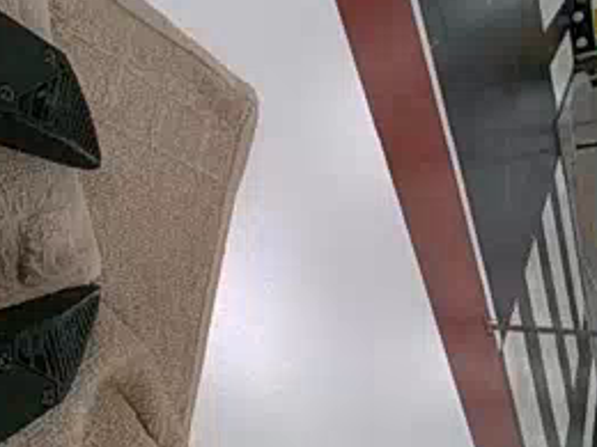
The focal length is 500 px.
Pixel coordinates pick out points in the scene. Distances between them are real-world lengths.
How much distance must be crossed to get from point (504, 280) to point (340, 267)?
3.693m

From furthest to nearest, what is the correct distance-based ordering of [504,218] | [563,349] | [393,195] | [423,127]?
[563,349] > [504,218] > [423,127] > [393,195]

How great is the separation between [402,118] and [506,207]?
1.888 meters

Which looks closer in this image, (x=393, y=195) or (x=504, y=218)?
(x=393, y=195)

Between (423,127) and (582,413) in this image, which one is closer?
(423,127)

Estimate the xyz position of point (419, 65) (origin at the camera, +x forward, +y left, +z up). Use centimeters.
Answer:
(268.0, -63.8, 84.3)

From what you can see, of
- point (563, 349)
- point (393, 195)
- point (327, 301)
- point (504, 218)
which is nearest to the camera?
point (327, 301)

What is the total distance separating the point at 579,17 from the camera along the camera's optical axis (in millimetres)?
7471

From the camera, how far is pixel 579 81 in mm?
7298

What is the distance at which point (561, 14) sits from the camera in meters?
6.883

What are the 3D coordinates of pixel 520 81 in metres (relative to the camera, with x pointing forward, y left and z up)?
(4.622, -2.012, 1.298)

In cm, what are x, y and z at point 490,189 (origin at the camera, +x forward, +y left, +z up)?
(362.0, -136.5, 24.6)

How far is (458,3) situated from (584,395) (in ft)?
17.068

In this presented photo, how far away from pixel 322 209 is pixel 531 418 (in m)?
4.506

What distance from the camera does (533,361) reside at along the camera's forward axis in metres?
4.305

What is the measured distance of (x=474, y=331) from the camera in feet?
10.205

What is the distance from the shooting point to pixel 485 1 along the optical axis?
3.889 metres

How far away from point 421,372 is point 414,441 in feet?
0.209

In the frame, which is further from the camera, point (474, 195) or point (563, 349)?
point (563, 349)

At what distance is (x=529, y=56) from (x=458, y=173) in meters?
2.762

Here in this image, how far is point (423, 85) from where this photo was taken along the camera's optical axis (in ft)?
8.864

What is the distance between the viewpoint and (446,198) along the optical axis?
2866mm

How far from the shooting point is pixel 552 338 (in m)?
4.977
